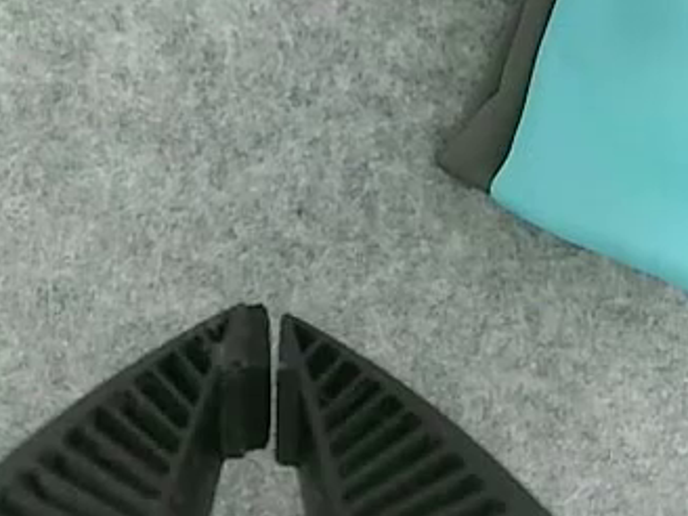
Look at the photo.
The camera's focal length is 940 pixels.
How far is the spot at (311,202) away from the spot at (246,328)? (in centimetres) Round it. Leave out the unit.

14

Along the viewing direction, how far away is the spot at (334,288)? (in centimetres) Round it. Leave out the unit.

27

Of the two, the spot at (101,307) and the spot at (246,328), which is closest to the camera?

spot at (246,328)

